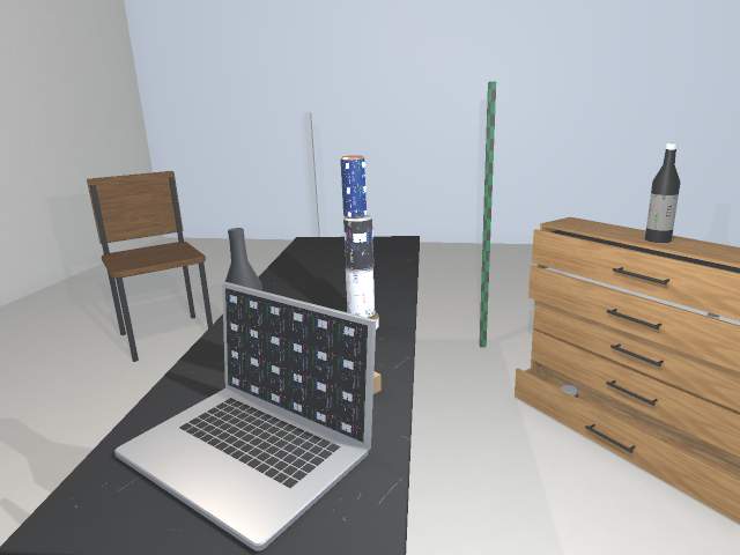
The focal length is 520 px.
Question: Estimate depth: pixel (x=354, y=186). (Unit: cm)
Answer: 113.5

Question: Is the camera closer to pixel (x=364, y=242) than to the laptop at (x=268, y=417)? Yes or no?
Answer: No

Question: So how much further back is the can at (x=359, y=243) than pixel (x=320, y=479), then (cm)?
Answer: 42.4

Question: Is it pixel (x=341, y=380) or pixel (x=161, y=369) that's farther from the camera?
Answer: pixel (x=161, y=369)

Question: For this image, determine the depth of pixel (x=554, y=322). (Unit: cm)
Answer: 195.9

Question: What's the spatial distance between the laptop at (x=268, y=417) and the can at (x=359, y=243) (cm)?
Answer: 44.7

